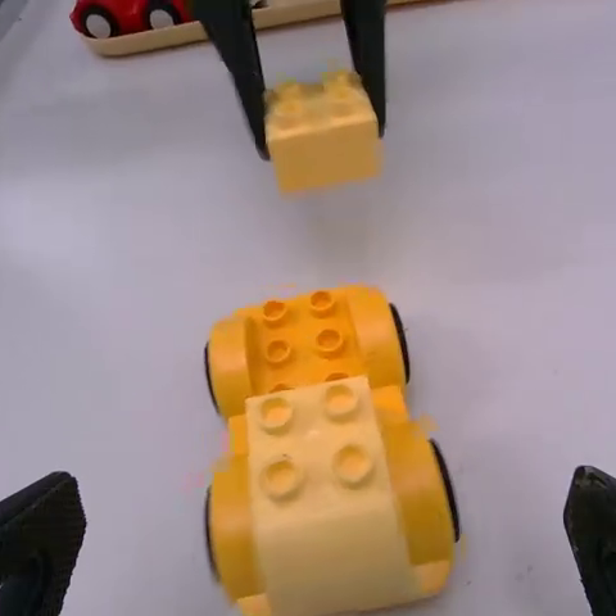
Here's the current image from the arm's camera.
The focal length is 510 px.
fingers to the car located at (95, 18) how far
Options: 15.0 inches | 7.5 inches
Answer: 15.0 inches
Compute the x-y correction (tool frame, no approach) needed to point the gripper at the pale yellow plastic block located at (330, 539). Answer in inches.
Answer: Right: 0.1 inches, down: 0.7 inches
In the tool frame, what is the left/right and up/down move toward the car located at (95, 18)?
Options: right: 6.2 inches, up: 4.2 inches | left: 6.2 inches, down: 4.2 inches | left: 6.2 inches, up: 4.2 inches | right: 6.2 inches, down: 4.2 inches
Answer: left: 6.2 inches, up: 4.2 inches
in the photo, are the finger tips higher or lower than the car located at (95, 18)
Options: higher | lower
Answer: lower
